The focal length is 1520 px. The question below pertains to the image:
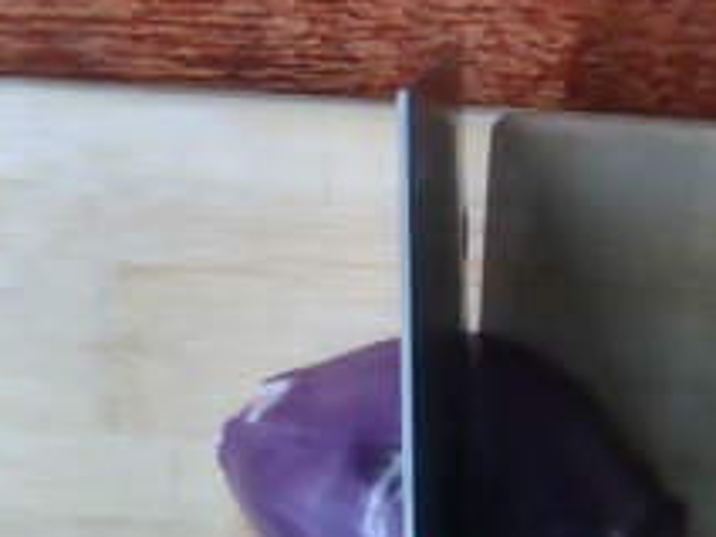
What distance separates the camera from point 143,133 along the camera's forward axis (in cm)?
34.0

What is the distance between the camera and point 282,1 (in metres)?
0.346

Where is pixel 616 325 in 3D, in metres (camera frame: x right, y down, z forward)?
(0.057, 0.013, 0.335)

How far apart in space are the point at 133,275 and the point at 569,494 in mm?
111

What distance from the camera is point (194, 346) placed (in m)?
0.349

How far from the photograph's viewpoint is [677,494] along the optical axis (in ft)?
1.119

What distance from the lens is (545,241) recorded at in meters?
0.334

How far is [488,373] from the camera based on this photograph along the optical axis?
32.2 centimetres

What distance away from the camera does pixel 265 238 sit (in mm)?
342

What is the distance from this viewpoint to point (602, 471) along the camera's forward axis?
1.056ft

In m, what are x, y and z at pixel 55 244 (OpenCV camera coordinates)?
(-0.068, -0.005, 0.348)

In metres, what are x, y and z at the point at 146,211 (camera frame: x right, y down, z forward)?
(-0.047, -0.013, 0.344)

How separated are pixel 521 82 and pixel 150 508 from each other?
130mm

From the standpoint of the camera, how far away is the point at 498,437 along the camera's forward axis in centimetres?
30.5

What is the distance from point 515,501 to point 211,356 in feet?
0.278

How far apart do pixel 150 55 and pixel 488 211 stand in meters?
0.087

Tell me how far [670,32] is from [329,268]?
0.305 ft
